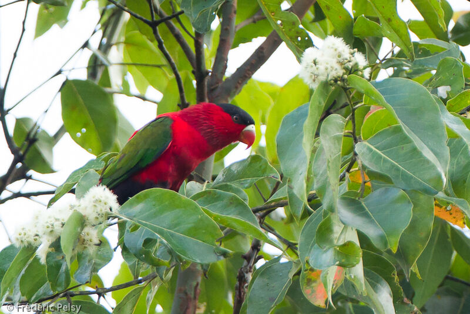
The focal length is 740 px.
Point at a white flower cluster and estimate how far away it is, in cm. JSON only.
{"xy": [59, 218], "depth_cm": 76.1}
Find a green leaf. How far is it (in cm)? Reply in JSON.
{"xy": [172, 224], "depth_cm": 74.5}
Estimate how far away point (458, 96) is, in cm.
81.5
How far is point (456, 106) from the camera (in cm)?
82.3
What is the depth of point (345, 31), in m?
0.91
